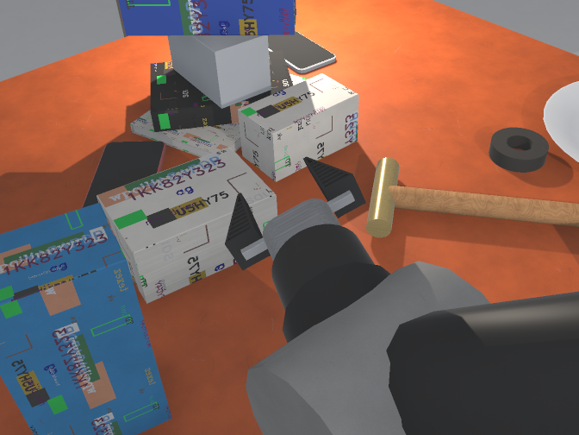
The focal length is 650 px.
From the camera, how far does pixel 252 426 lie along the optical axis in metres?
0.535

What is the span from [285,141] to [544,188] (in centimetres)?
30.5

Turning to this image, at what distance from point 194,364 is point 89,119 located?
446mm

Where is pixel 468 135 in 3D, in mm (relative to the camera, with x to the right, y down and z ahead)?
(230, -105, 833)

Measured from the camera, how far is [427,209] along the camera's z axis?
713 mm

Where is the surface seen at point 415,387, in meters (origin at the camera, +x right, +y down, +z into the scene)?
(0.060, 0.080, 0.306)

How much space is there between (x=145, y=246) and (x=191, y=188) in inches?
3.49

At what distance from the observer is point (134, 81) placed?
966mm

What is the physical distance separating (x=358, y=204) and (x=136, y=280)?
24.7 cm

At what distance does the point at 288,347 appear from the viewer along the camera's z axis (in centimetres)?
35.2

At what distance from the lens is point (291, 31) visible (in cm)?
79.0

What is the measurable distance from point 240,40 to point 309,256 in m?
0.435

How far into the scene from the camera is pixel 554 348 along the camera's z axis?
0.858 ft

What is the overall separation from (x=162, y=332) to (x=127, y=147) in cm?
30.2

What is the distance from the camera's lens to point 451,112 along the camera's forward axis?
875 mm

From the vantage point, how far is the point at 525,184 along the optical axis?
755mm

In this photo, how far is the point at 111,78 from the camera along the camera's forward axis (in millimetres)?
976

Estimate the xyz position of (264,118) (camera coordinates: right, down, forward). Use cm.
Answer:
(-2.8, -11.4, 75.3)

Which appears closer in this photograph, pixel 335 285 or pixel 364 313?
pixel 364 313
